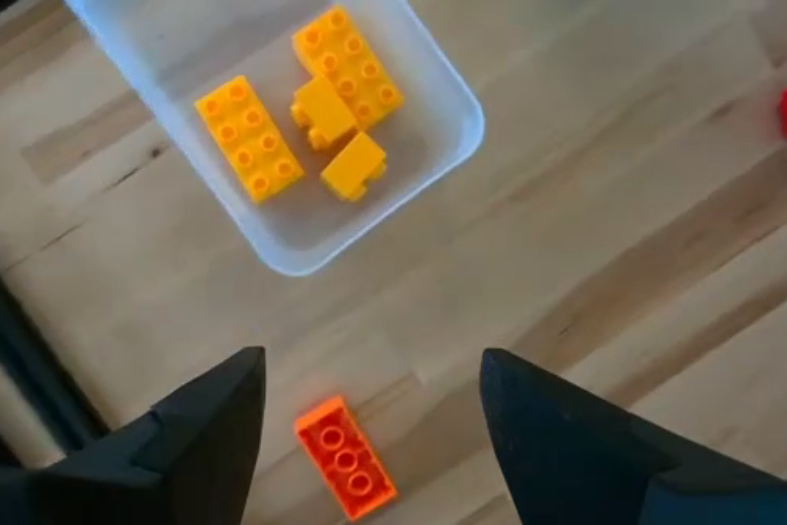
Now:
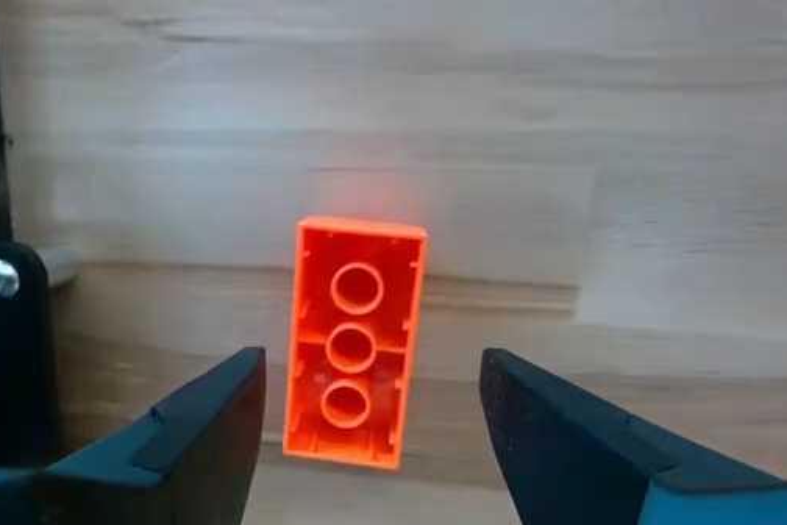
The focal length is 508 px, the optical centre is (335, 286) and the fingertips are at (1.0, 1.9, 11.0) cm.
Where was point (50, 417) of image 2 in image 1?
out of view
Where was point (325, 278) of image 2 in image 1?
[318, 443]
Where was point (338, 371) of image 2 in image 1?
[347, 473]
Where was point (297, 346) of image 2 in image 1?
[325, 474]
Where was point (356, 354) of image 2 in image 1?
[349, 462]
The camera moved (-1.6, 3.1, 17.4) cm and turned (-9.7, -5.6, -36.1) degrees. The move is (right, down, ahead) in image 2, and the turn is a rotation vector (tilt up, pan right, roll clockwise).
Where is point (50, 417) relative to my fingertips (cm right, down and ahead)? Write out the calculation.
In image 1: out of view, so can't triangulate
Depth by eye ~ 14.6 cm
Right of the camera = (x - centre x) * depth / focal length = (50 - 335) * 14.6 / 508 = -8.2 cm
Down from the camera = (y - centre y) * depth / focal length = (417 - 286) * 14.6 / 508 = 3.8 cm
From the fingertips = (right, down, depth) - fingertips = (-8.2, 3.8, 14.6) - (1.0, 1.9, 11.0) = (-9.2, 1.9, 3.6) cm
Would the fingertips close on that exact spot? no
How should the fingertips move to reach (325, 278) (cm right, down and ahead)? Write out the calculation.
In image 1: (318, 443)
Lens distortion: small
With the camera's turn undone = (318, 443) rotated by (9.7, 5.6, 36.1) degrees = (304, 334)
Shift in y = 334 - 278 = 56 px
Pixels from centre = 334 - 286 = 48 px
Depth = (focal length * move down - pixels from centre * move ahead) / shift = (508 * 3.1 - 48 * 17.4) / 56 = (1574.8 - 835.2) / 56 = 739.6 / 56 = 13.2 cm
Right of the camera = (x - centre x) * depth / focal length = (325 - 335) * 13.2 / 508 = -0.3 cm
Down from the camera = (y - centre y) * depth / focal length = (278 - 286) * 13.2 / 508 = -0.2 cm
From the fingertips = (right, down, depth) - fingertips = (-0.3, -0.2, 13.2) - (1.0, 1.9, 11.0) = (-1.3, -2.1, 2.2) cm
Would the fingertips close on that exact spot? no
